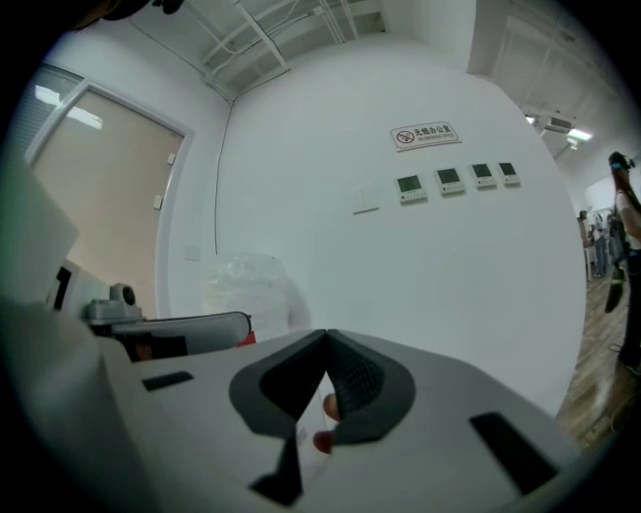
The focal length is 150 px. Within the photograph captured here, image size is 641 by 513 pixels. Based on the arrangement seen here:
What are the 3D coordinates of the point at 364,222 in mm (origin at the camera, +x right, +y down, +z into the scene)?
(127, -102, 461)

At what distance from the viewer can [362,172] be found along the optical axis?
1.558ft

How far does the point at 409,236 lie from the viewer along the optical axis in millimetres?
407

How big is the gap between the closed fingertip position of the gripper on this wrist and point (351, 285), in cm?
36.9

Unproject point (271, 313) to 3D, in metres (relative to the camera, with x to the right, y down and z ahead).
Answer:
(-0.141, 0.157, 0.384)

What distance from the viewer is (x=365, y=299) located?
0.441 m

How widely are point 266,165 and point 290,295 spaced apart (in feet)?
2.038

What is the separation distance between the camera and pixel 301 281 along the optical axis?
0.527m

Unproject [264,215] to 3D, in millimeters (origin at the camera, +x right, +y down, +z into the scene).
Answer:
(-256, -172, 622)

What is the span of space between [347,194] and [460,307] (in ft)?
1.624

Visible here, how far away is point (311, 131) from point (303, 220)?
1.440 feet

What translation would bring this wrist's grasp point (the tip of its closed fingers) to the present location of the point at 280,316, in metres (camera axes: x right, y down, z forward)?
(-0.120, 0.127, 0.314)

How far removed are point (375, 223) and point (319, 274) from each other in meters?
0.241

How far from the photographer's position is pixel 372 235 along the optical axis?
0.449m

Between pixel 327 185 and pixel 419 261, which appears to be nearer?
pixel 419 261

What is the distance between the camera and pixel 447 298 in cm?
34.9

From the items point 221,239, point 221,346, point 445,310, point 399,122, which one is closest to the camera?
point 221,346

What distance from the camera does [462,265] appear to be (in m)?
0.340

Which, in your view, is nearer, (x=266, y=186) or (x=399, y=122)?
(x=399, y=122)

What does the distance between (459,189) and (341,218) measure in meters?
0.393

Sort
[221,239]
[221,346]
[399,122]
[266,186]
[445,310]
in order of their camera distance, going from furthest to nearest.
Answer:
[221,239], [266,186], [399,122], [445,310], [221,346]

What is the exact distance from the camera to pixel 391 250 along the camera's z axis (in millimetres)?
424

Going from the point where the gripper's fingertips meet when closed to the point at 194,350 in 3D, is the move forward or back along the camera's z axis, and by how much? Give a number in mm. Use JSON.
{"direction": "back", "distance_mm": 37}

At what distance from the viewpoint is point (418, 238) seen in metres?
0.397

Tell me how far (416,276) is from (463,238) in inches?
7.14

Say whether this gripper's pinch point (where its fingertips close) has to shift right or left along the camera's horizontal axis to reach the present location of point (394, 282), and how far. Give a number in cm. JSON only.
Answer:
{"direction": "right", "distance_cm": 21.2}

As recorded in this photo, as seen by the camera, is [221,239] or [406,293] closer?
[406,293]
